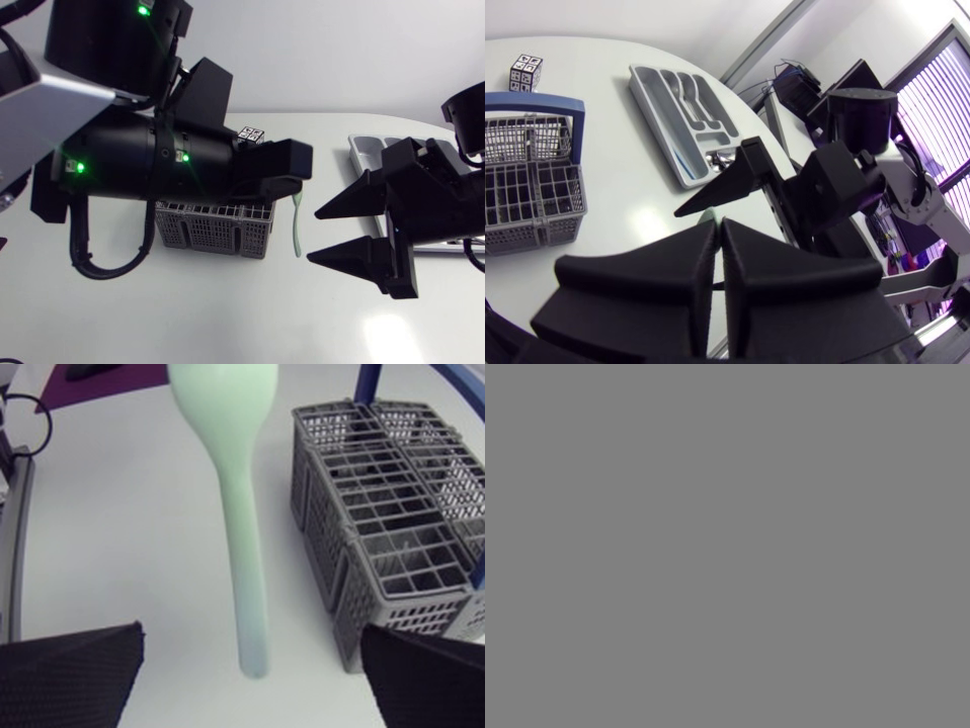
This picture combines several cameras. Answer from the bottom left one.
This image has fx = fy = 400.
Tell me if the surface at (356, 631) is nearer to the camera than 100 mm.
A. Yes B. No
B
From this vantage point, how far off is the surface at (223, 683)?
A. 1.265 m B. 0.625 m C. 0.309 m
C
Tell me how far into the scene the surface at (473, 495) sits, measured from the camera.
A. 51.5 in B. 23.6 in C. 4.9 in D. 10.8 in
D
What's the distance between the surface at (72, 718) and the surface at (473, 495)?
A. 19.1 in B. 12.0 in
B
